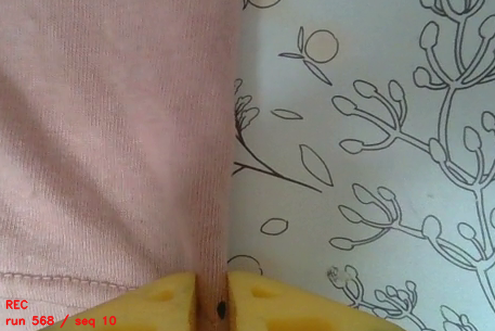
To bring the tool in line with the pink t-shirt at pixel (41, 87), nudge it left.
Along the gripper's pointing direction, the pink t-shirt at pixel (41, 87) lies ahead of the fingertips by 2.2 cm.
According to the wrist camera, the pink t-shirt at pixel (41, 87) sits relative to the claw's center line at 4.0 cm up.
